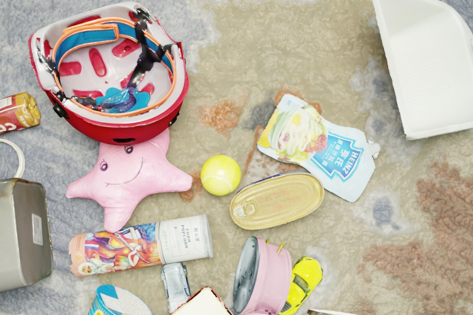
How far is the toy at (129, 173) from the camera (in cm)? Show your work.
Edges: (66, 196), (169, 136)
Physical span across the line of sight: about 19.0 cm
Apparent span = sqrt((169 - 66)^2 + (196 - 136)^2) = 119 px
Focal length: about 440 px
Distance = focal length * physical span / apparent span = 440 * 19.0 / 119 = 70.3 cm
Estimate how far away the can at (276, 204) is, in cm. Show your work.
Edges: (230, 215), (322, 186)
Physical span across the line of sight: about 15.2 cm
Apparent span = sqrt((322 - 230)^2 + (215 - 186)^2) = 96 px
Distance = focal length * physical span / apparent span = 440 * 15.2 / 96 = 69.7 cm
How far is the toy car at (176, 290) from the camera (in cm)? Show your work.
Edges: (164, 265), (174, 311)
Physical span across the line of sight: about 7.6 cm
Apparent span = sqrt((174 - 164)^2 + (311 - 265)^2) = 47 px
Distance = focal length * physical span / apparent span = 440 * 7.6 / 47 = 71.1 cm
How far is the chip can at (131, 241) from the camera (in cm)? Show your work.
Edges: (70, 256), (210, 235)
Physical span across the line of sight: about 22.4 cm
Apparent span = sqrt((210 - 70)^2 + (256 - 235)^2) = 142 px
Distance = focal length * physical span / apparent span = 440 * 22.4 / 142 = 69.4 cm
